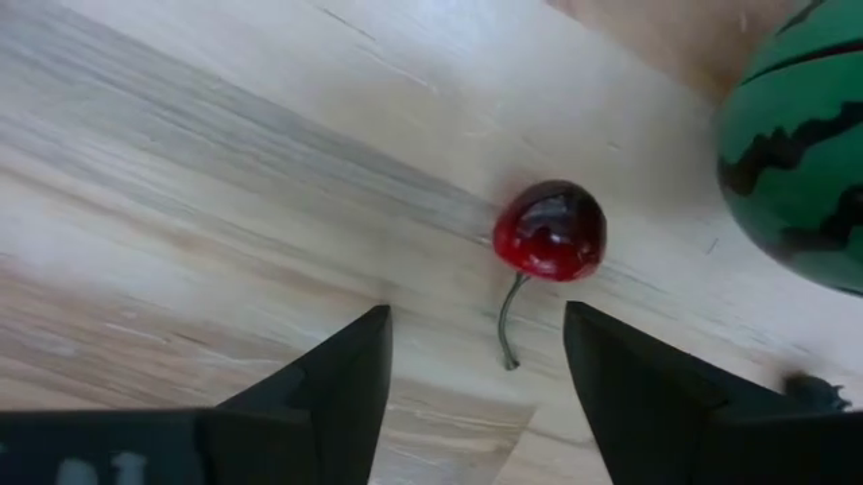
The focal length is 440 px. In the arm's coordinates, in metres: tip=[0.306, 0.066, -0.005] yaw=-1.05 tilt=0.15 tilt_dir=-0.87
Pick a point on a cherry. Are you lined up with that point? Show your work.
Cherry: at (549, 232)
Going straight down, the gripper lands at: (471, 312)
Error right in the image ≈ 0.012 m
Error up in the image ≈ 0.027 m
Image right, in the arm's axes = (cos(yaw), sin(yaw)) = (cos(-1.05), sin(-1.05)) = (0.498, -0.867)
Image up, in the arm's axes = (-sin(yaw), cos(yaw)) = (0.867, 0.498)
Move = error right * image right + error up * image up = 0.012 * (0.498, -0.867) + 0.027 * (0.867, 0.498) = (0.029, 0.003) m
Goal = tip + move = (0.306, 0.066) + (0.029, 0.003) = (0.335, 0.069) m
Distance to move = sqrt(0.029^2 + 0.003^2) = 0.029 m
Lined up (within 0.02 m)? 0.029 >= 0.02, so no
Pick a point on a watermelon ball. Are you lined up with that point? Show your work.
Watermelon ball: at (798, 156)
Going straight down, the gripper lands at: (471, 312)
Error right in the image ≈ 0.044 m
Error up in the image ≈ 0.045 m
Image right, in the arm's axes = (cos(yaw), sin(yaw)) = (cos(-1.05), sin(-1.05)) = (0.498, -0.867)
Image up, in the arm's axes = (-sin(yaw), cos(yaw)) = (0.867, 0.498)
Move = error right * image right + error up * image up = 0.044 * (0.498, -0.867) + 0.045 * (0.867, 0.498) = (0.061, -0.016) m
Goal = tip + move = (0.306, 0.066) + (0.061, -0.016) = (0.367, 0.050) m
Distance to move = sqrt(0.061^2 + (-0.016)^2) = 0.063 m
Lined up (within 0.02 m)? 0.063 >= 0.02, so no
